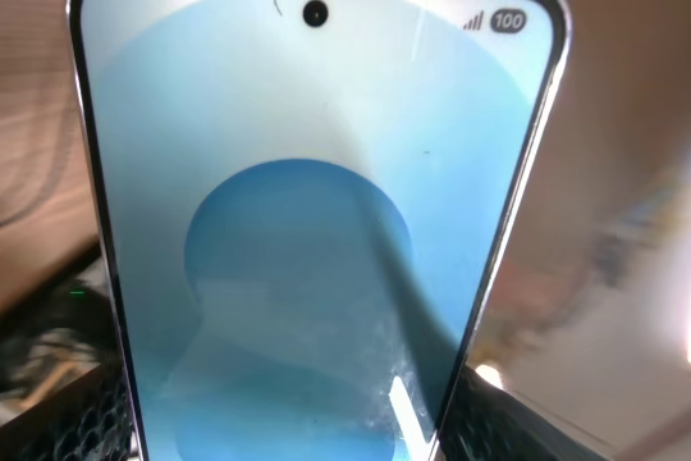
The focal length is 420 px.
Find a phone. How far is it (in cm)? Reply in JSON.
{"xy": [312, 128], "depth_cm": 6.2}
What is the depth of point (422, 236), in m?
0.07
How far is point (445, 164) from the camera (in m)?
0.06
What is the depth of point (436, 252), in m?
0.07
